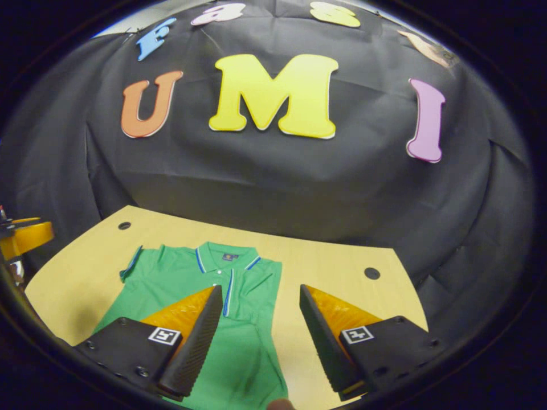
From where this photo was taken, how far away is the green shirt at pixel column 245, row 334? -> 10.0 in
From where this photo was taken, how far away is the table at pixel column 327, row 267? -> 18.3 in
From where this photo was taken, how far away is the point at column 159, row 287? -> 12.5 in
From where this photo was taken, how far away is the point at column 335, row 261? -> 19.3 in
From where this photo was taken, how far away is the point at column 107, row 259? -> 13.4 in
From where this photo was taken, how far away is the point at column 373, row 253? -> 20.7 in
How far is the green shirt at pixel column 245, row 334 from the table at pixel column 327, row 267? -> 11.8 in
